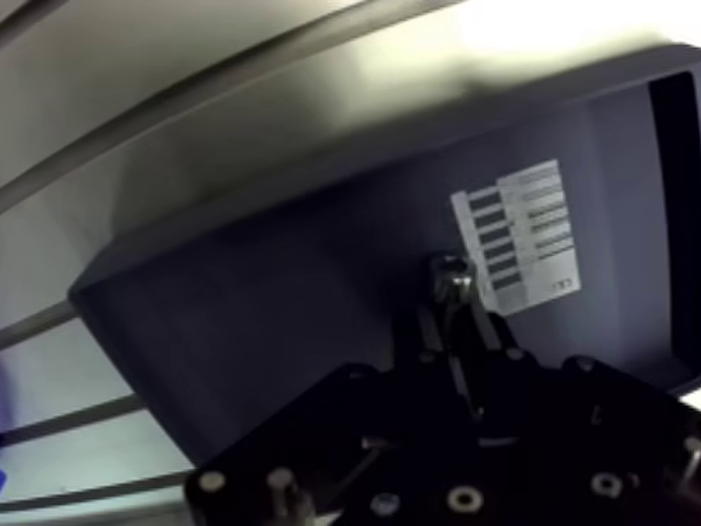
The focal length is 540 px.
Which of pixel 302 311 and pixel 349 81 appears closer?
pixel 349 81

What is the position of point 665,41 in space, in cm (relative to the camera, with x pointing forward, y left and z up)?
(14.2, -10.2, 7.3)

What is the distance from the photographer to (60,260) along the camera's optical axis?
0.176 meters

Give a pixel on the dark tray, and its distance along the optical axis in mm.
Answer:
(253, 308), 178 mm

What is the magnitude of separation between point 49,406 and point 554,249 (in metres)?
0.221

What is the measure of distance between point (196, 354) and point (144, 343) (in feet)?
0.063

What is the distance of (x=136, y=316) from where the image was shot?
0.174 m

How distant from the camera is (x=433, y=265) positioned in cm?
17.0

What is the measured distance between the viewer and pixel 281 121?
156 mm

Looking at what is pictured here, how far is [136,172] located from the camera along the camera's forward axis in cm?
16.2

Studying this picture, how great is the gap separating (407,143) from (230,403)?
4.73 inches

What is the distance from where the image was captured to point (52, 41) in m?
0.140

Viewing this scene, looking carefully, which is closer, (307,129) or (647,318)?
(307,129)

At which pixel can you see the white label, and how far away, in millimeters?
(526,235), 167 millimeters

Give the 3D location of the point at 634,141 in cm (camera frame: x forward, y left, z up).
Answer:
(15.2, -9.1, 3.9)

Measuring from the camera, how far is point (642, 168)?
6.15 inches

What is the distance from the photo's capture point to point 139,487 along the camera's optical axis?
241 mm

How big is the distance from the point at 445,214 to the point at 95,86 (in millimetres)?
117
